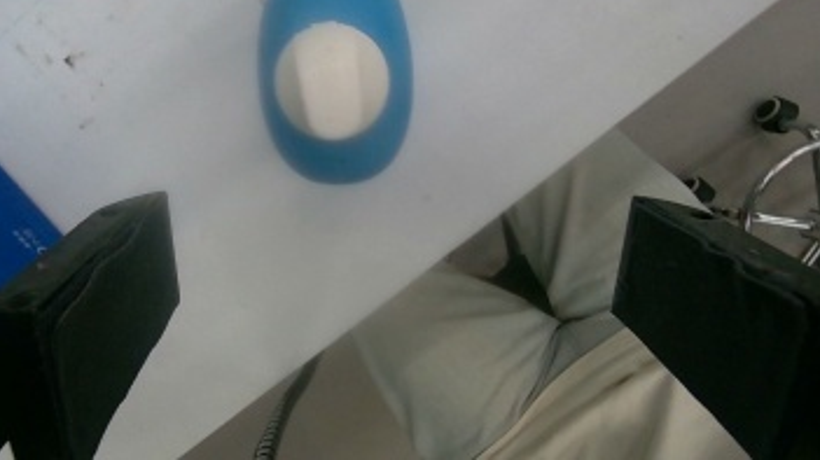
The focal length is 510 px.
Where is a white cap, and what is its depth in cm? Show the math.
Position in the image: (330, 71)
Opposite edges: (332, 22), (332, 138)
Size in the image = 138 - 22 = 116 px
Actual size ~ 3.3 cm
Distance from the camera = focal length * actual size / size in the image = 510 * 3.3 / 116 = 14.5 cm
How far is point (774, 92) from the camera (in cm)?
94.2
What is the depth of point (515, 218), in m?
0.516
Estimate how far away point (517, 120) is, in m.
0.331
